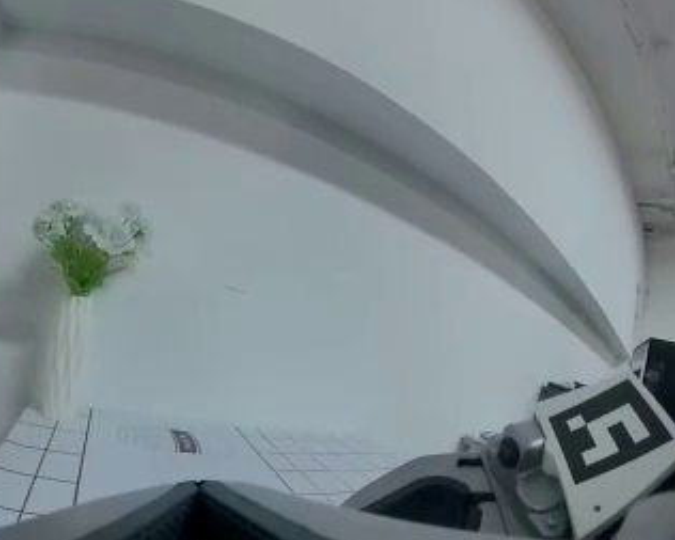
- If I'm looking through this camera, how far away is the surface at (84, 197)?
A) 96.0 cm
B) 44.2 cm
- B) 44.2 cm
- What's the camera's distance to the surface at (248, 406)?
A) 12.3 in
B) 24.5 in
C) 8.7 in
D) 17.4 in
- B) 24.5 in
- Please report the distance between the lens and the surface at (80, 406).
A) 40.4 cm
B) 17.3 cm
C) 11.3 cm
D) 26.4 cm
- A) 40.4 cm
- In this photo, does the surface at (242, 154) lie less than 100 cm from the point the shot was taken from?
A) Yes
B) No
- A) Yes
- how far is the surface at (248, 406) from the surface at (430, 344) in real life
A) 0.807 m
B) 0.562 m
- B) 0.562 m
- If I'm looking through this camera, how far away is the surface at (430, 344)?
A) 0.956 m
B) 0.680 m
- A) 0.956 m
